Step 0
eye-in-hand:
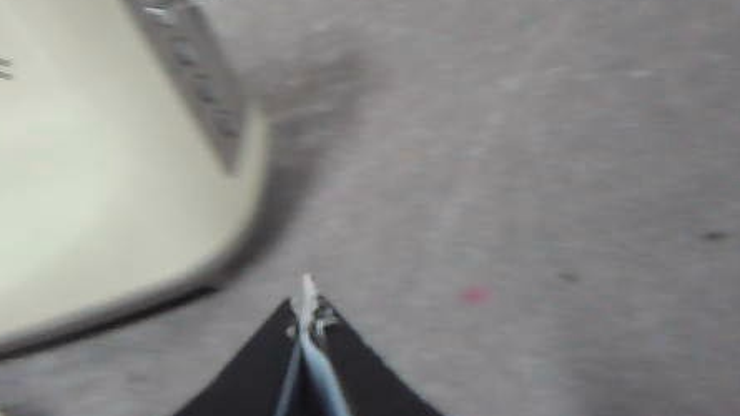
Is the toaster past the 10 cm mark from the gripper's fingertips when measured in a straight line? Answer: Yes
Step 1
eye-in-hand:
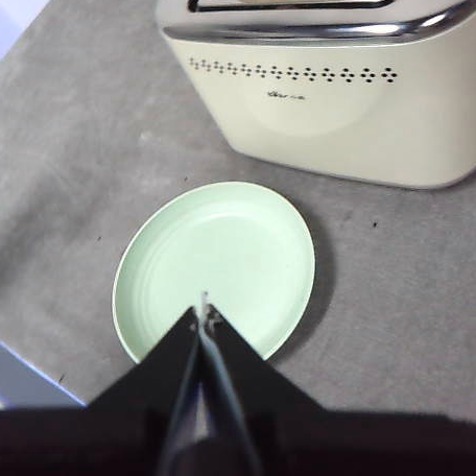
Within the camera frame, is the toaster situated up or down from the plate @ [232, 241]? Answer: up
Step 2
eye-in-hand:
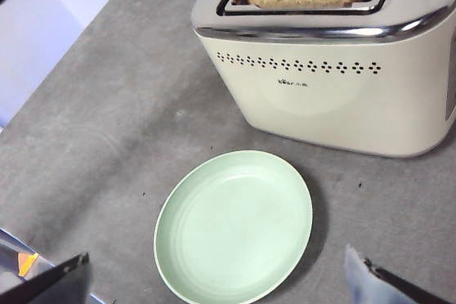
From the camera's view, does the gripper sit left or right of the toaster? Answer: left
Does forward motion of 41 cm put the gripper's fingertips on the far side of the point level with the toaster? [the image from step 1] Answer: Yes
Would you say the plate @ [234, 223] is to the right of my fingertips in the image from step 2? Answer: Yes
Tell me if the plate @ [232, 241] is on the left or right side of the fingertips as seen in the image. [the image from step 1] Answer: right
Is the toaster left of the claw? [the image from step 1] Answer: No
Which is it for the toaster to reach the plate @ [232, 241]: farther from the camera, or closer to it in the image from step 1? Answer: farther
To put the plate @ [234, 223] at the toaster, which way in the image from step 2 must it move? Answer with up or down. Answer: up
